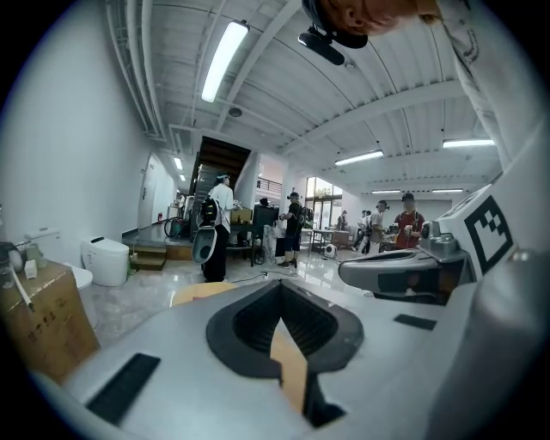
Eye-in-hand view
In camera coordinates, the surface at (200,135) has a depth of 2.3 m.
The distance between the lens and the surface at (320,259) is 3.3 m.
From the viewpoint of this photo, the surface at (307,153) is 3.2 m away.
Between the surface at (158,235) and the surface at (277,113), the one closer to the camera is the surface at (277,113).
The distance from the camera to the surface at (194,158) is 3.4 m.
